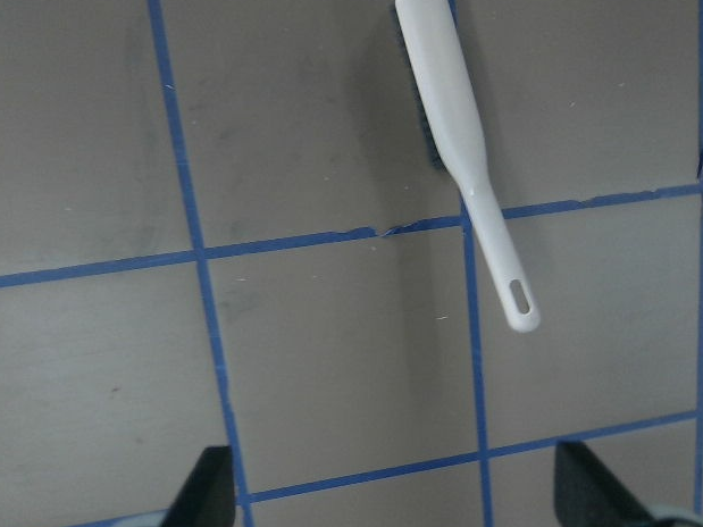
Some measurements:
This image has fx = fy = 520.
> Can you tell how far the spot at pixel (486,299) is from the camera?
49.7cm
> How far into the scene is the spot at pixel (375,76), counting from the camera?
44.3cm
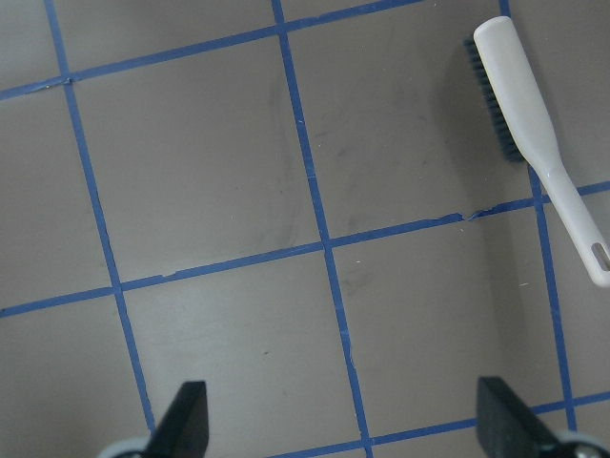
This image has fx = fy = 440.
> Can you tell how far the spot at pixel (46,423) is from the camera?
52.4cm
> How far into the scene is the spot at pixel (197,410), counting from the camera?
13.2cm
